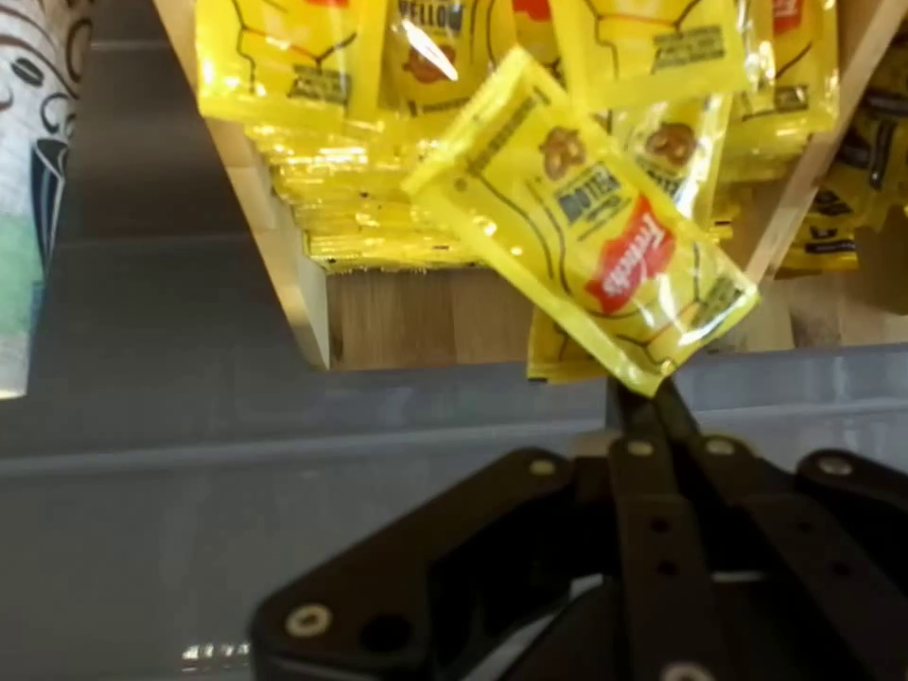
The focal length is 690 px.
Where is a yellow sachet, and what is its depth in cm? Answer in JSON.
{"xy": [652, 50], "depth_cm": 14.9}
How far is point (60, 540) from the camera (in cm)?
31.5
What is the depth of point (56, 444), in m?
0.320
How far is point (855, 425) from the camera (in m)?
0.361
